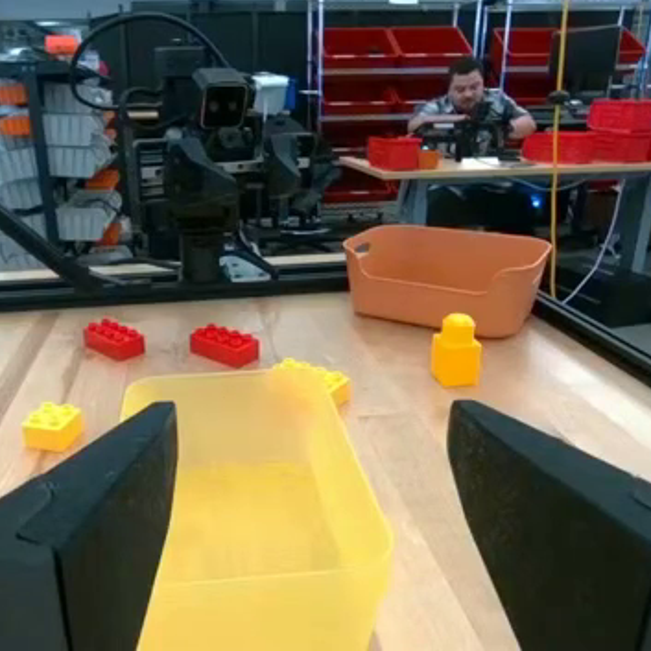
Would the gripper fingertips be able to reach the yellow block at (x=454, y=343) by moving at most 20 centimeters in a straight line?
No.
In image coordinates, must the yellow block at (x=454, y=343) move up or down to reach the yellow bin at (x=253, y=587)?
Down.
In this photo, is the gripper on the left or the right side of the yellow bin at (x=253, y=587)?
Right.
